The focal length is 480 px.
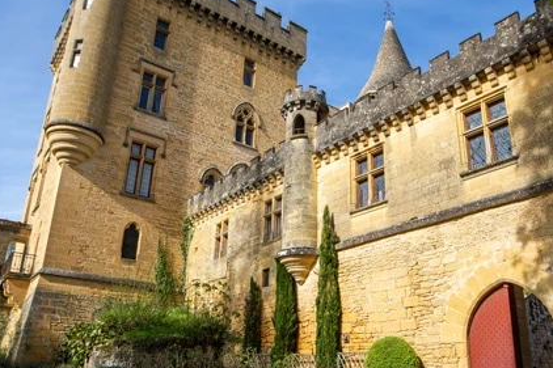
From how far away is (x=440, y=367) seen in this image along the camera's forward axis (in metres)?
8.96

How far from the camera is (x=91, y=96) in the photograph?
17782 mm

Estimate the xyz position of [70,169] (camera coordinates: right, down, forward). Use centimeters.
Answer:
(-729, -48, 1755)

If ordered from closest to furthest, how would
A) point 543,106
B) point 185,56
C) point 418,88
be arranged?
point 543,106 → point 418,88 → point 185,56

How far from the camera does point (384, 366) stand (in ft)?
30.1

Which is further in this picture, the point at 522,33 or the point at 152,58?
the point at 152,58

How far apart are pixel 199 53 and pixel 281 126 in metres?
5.23

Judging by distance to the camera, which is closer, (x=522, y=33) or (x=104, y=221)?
(x=522, y=33)

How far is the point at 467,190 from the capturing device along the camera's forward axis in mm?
9488

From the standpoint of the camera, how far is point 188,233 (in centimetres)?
1974

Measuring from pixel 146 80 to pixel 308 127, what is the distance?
968cm

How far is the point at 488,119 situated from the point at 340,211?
437cm

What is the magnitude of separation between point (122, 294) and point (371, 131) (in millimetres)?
11024

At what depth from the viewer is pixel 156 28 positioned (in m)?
21.6

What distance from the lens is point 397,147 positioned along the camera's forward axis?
1130 centimetres

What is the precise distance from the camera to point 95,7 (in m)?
19.1

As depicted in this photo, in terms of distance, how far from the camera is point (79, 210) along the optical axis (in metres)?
17.4

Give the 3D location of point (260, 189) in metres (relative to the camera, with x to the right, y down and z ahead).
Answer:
(-0.51, 0.19, 15.97)

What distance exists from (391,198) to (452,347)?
364cm

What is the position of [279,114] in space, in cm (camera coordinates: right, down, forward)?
(22, -350, 2462)

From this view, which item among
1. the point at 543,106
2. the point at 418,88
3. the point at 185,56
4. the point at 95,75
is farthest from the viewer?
the point at 185,56

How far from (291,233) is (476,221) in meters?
5.19
